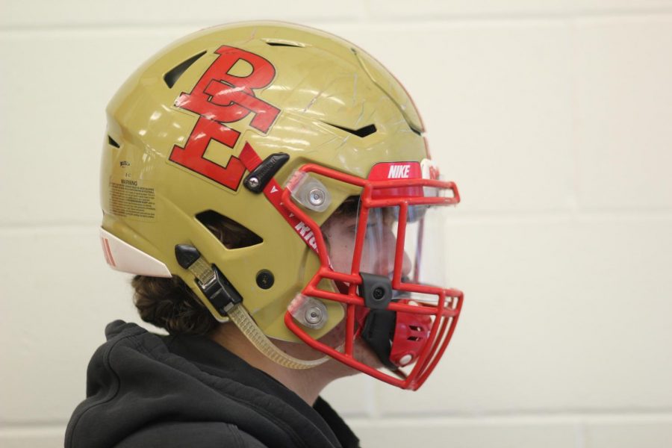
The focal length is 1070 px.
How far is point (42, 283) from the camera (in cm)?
131.2
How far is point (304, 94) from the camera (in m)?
0.975
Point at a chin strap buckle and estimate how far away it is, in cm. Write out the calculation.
Pixel: (208, 279)
Endpoints: (178, 244), (233, 306)
Span in the image = sqrt((233 - 178)**2 + (306 - 244)**2) = 83 px
True span ~ 7.4 cm
Depth = focal length * true span / span in the image = 1070 * 7.4 / 83 = 95.4 cm
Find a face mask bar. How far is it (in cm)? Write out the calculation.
Pixel: (402, 308)
Endpoints: (364, 180), (407, 388)
Span in the image = sqrt((407 - 364)**2 + (388 - 180)**2) = 212 px
True span ~ 19.5 cm
Depth = focal length * true span / span in the image = 1070 * 19.5 / 212 = 98.4 cm
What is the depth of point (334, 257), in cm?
97.9
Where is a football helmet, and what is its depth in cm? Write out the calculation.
Pixel: (289, 193)
Endpoints: (140, 67), (447, 339)
Span in the image = sqrt((447 - 140)**2 + (339 - 67)**2) = 410 px
True span ~ 37.3 cm
Depth = focal length * true span / span in the image = 1070 * 37.3 / 410 = 97.3 cm
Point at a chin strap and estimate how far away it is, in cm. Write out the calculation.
Pixel: (236, 307)
Endpoints: (176, 247), (309, 368)
Span in the image = sqrt((309 - 176)**2 + (368 - 247)**2) = 180 px
True span ~ 16.2 cm
Depth = focal length * true span / span in the image = 1070 * 16.2 / 180 = 96.3 cm
